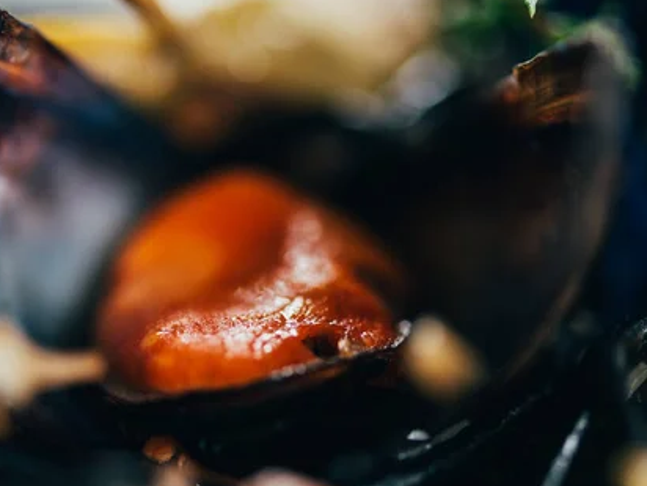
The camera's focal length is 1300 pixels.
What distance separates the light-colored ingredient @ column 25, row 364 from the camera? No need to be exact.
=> approximately 4 inches
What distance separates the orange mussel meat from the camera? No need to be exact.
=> approximately 4 inches
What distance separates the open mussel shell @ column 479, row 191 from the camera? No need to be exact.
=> approximately 5 inches
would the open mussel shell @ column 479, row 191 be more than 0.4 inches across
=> yes
